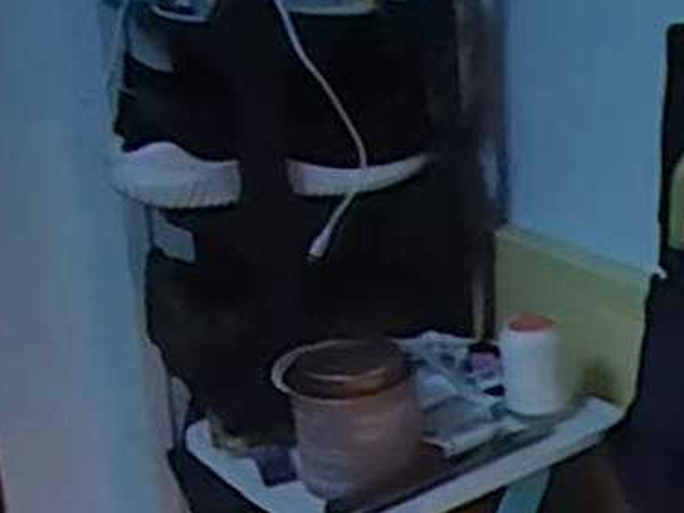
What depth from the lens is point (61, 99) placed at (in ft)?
4.416

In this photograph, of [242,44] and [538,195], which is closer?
[242,44]

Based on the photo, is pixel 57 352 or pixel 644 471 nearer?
pixel 644 471

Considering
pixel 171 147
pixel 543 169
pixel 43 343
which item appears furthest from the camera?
pixel 43 343

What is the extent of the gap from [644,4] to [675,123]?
0.785ft

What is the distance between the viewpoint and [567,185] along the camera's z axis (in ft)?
3.477

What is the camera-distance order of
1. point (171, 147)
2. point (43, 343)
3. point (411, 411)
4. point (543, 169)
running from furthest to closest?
point (43, 343) > point (543, 169) > point (171, 147) > point (411, 411)

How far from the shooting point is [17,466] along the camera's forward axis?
140.7cm

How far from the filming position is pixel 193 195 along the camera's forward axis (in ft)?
3.199

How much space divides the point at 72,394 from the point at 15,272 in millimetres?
162

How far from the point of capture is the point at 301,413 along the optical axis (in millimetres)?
846

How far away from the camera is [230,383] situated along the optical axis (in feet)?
3.316

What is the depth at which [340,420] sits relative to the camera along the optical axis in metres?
0.833

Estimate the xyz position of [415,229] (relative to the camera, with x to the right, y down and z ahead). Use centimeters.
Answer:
(6.4, -2.3, 107.6)

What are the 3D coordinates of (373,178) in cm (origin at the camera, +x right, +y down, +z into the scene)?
(2.5, -6.2, 97.9)

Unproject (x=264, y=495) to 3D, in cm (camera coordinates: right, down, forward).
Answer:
(-5.4, 16.9, 87.3)

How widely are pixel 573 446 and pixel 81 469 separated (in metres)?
0.735

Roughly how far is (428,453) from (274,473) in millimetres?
115

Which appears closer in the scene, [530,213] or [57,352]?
[530,213]

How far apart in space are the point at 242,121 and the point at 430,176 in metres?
0.194

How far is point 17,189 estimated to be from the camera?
133.9cm

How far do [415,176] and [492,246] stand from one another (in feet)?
0.385

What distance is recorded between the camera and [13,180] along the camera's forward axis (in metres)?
1.344
